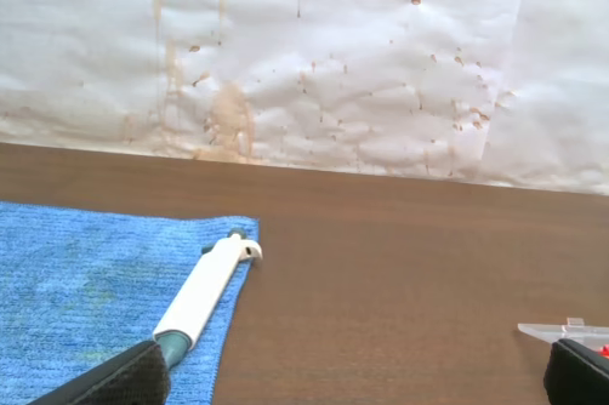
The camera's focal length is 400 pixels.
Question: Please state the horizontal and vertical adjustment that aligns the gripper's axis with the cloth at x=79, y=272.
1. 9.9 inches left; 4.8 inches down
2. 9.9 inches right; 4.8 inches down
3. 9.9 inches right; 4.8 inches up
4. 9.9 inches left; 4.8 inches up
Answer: 1. 9.9 inches left; 4.8 inches down

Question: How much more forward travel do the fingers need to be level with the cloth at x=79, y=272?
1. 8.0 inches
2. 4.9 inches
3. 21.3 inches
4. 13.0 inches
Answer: 1. 8.0 inches

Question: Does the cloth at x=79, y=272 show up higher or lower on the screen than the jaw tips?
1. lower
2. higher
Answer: 2. higher

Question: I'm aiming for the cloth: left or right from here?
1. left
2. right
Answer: 1. left

